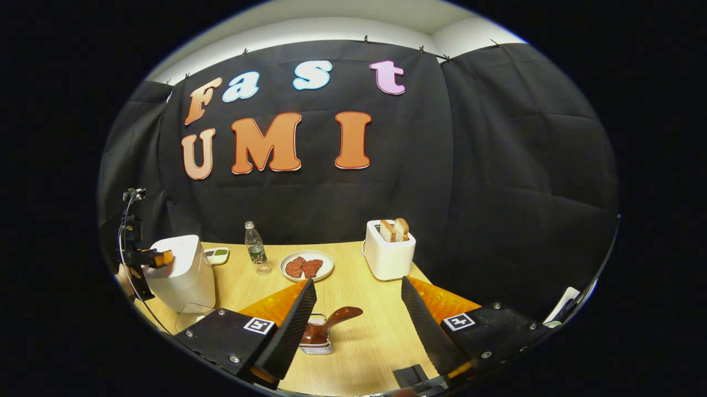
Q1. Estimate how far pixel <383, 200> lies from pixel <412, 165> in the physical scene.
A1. Close to 0.24 meters.

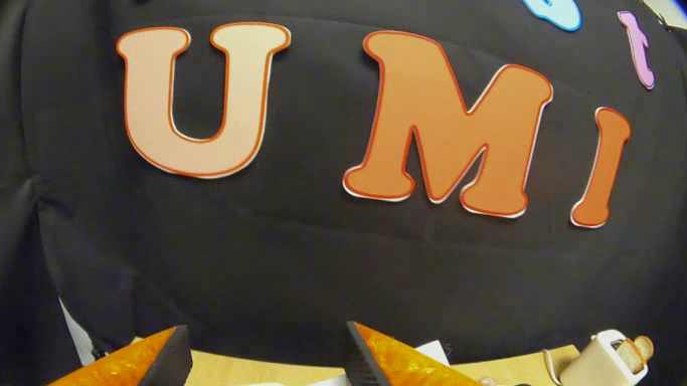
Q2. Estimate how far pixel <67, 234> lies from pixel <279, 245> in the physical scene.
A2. Close to 0.52 meters.

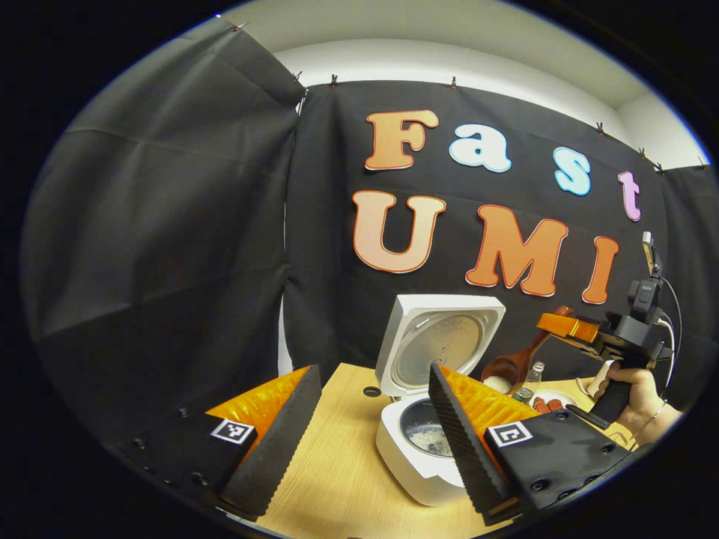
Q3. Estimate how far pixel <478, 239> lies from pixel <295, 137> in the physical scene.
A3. Close to 0.87 meters.

